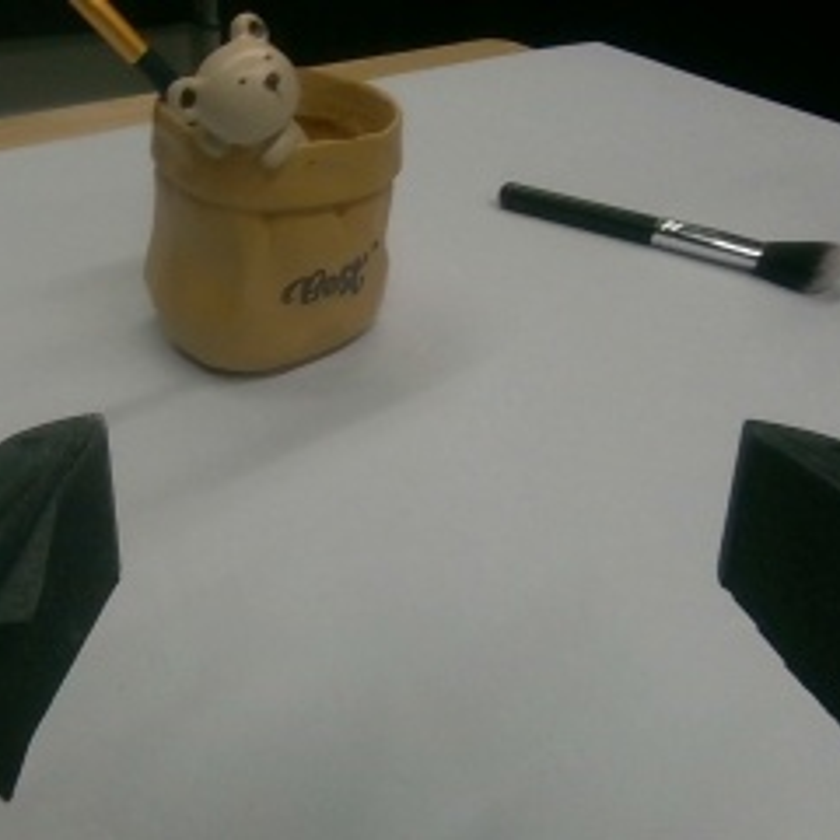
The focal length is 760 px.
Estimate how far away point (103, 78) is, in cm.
166.4
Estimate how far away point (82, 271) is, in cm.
29.7
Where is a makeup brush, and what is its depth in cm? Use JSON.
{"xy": [803, 267], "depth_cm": 32.2}
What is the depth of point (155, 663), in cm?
17.3
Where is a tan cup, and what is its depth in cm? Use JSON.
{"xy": [267, 260], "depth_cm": 22.6}
